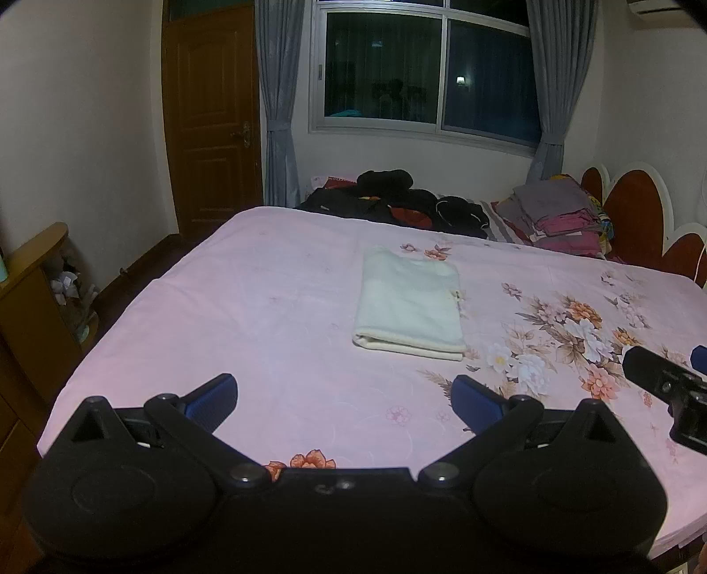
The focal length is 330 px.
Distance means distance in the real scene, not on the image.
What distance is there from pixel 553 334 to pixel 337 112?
2.105 metres

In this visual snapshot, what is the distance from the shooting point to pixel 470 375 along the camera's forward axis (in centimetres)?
46.5

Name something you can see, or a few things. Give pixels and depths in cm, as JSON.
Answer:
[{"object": "bed sheet", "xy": [274, 309], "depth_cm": 57.0}]

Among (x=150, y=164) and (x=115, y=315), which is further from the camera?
(x=150, y=164)

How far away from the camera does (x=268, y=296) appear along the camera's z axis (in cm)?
60.0

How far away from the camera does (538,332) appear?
549 mm

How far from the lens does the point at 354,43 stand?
68.66 inches

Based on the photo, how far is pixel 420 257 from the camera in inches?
30.22

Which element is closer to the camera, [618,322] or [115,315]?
[618,322]

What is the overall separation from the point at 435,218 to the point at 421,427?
53.28 inches

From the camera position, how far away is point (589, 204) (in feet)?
4.763

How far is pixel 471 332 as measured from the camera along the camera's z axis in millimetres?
548

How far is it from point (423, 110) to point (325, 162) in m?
0.800

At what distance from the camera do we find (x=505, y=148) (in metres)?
1.952

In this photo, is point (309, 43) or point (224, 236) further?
point (309, 43)

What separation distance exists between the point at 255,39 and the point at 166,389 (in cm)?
241.6

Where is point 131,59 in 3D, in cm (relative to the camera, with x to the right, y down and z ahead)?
(-165.7, -186.3, 160.3)

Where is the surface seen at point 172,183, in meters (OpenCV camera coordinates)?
(-1.501, -1.013, 2.434)
